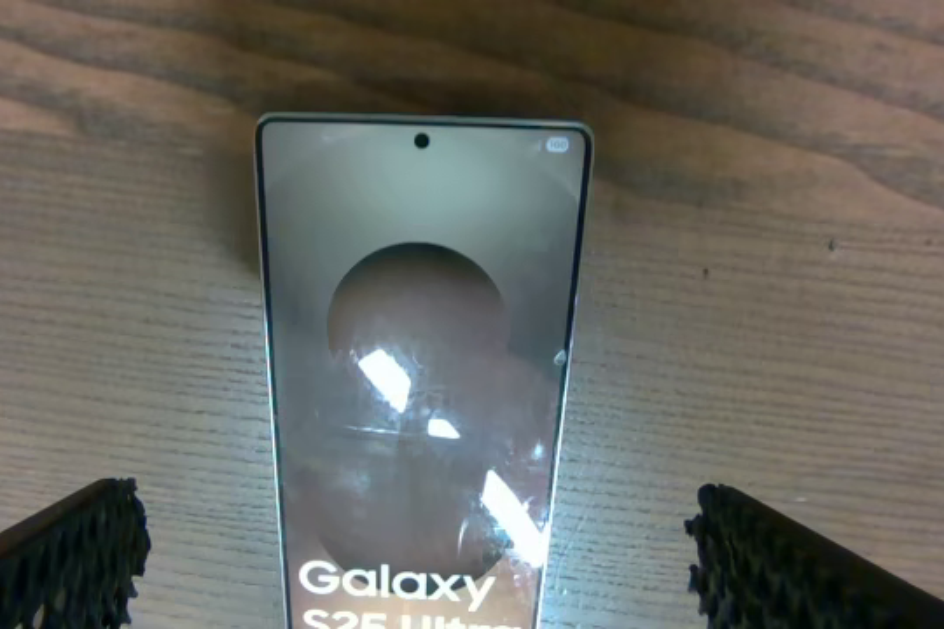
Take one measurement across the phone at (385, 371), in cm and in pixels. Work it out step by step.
Real size ≈ 7.6 cm
Edge pixels: (270, 371), (567, 371)
Apparent size = 567 - 270 = 297 px
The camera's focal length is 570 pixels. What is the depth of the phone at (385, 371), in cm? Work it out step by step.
Distance from the camera = focal length * real size / apparent size = 570 * 7.6 / 297 = 14.6 cm
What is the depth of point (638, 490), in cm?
16.8
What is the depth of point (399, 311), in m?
0.141
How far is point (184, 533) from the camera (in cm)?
17.4
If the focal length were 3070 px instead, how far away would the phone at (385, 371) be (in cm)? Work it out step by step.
Distance from the camera = focal length * real size / apparent size = 3070 * 7.6 / 297 = 78.6 cm
